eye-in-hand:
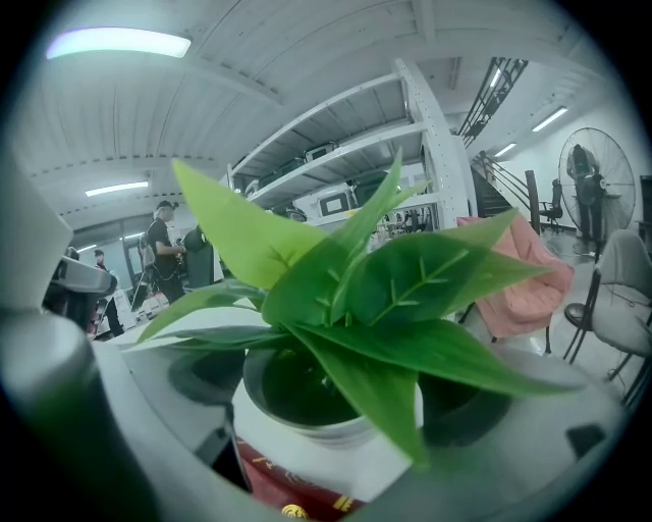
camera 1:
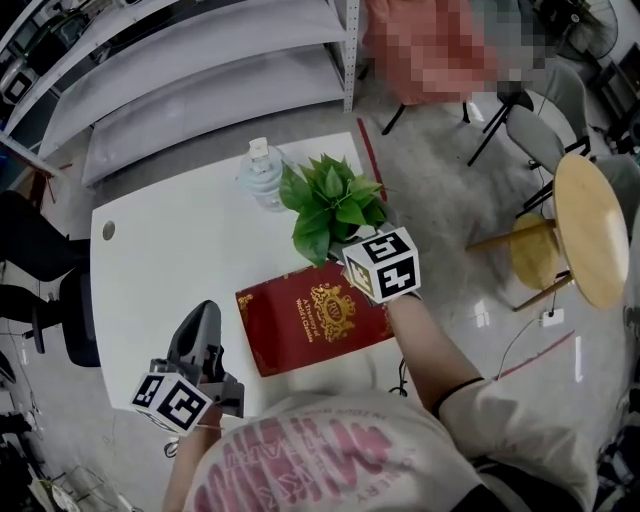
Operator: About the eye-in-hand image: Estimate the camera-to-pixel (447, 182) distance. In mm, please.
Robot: About 630 millimeters
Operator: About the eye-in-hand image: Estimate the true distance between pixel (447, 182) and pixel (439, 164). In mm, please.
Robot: About 108 millimeters
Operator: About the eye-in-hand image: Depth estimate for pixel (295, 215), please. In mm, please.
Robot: About 1482 millimeters
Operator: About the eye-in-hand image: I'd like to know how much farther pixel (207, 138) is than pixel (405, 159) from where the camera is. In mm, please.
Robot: About 607 millimeters
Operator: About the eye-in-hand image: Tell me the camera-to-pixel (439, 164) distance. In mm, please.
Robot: About 626 millimeters
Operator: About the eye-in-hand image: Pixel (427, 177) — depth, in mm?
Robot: About 1079 millimeters
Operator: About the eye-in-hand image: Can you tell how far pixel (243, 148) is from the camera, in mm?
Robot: About 2241 millimeters
